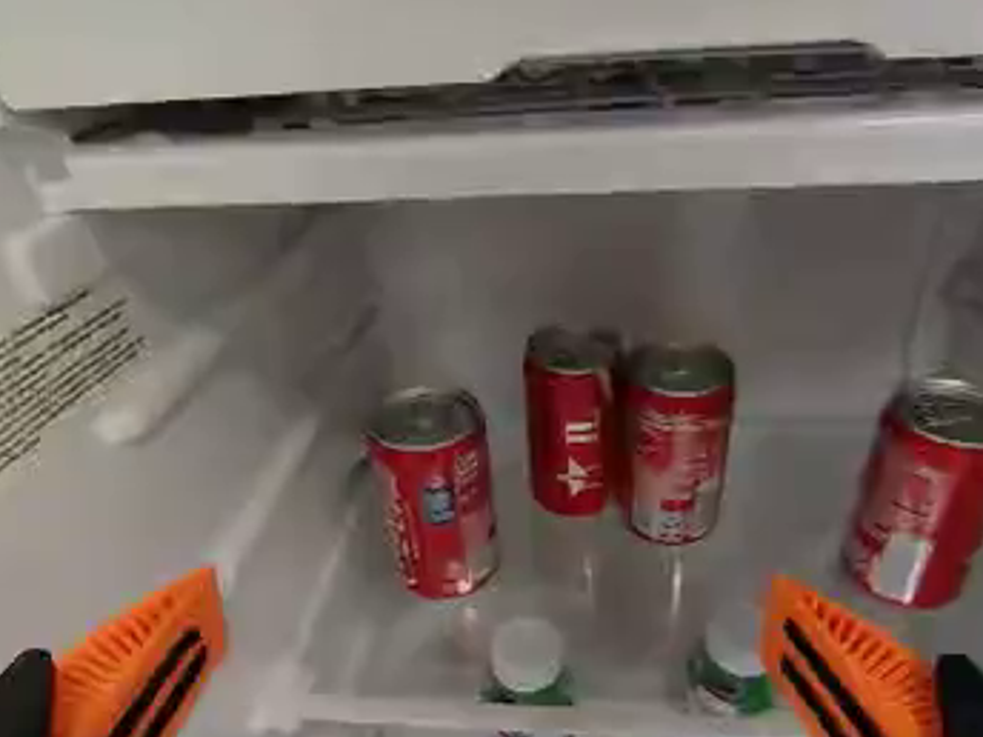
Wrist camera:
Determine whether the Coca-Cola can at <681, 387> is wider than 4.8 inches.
No.
